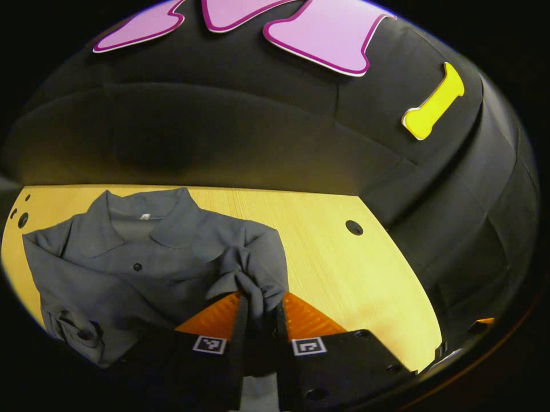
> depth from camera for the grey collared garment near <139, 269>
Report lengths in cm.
roughly 18.4 cm
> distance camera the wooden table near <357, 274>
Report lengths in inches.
roughly 11.9 in
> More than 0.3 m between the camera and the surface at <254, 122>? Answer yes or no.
no
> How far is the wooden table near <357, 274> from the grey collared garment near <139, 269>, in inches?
roughly 14.4 in
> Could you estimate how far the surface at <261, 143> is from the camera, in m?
roughly 0.267 m
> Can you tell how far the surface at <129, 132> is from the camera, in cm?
roughly 17.0 cm
